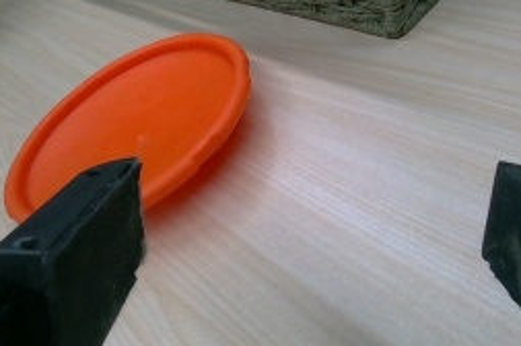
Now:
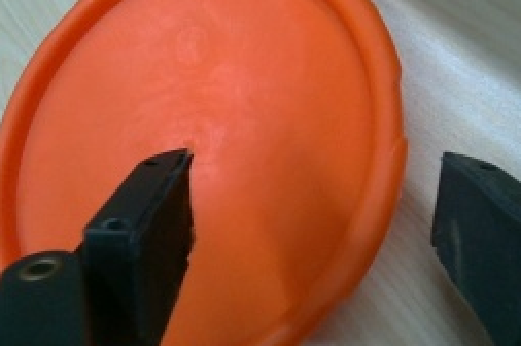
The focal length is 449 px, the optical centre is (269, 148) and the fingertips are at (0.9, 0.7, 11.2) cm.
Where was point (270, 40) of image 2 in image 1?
[196, 82]
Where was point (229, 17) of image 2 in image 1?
[172, 78]
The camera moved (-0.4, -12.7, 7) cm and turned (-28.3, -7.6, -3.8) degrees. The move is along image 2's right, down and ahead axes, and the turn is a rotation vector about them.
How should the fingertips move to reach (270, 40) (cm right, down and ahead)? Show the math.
In image 1: (196, 82)
Lens distortion: small
Without the rotation = (196, 82) rotated by (28.3, 7.6, 3.8) degrees = (262, -187)
Shift in y = -187 - 40 = -227 px
Pixels from centre = -187 - 148 = -335 px
Depth = (focal length * move down - pixels from centre * move ahead) / shift = (449 * (-12.7) - (-335) * 7) / (-227) = (-5702.3 - (-2345)) / (-227) = -3357.3 / (-227) = 14.8 cm
Right of the camera = (x - centre x) * depth / focal length = (270 - 269) * 14.8 / 449 = 0.0 cm
Down from the camera = (y - centre y) * depth / focal length = (40 - 148) * 14.8 / 449 = -3.6 cm
Offset = (right, down, depth) - fingertips = (0.0, -3.6, 14.8) - (0.9, 0.7, 11.2) = (-0.9, -4.3, 3.6) cm
Would closing now pinch that exact spot? no
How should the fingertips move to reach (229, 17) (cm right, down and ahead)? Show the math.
In image 1: (172, 78)
Lens distortion: small
Without the rotation = (172, 78) rotated by (28.3, 7.6, 3.8) degrees = (233, -194)
Shift in y = -194 - 17 = -211 px
Pixels from centre = -194 - 148 = -342 px
Depth = (focal length * move down - pixels from centre * move ahead) / shift = (449 * (-12.7) - (-342) * 7) / (-211) = (-5702.3 - (-2394)) / (-211) = -3308.3 / (-211) = 15.7 cm
Right of the camera = (x - centre x) * depth / focal length = (229 - 269) * 15.7 / 449 = -1.4 cm
Down from the camera = (y - centre y) * depth / focal length = (17 - 148) * 15.7 / 449 = -4.6 cm
Offset = (right, down, depth) - fingertips = (-1.4, -4.6, 15.7) - (0.9, 0.7, 11.2) = (-2.3, -5.3, 4.5) cm
Would closing now pinch that exact spot? no
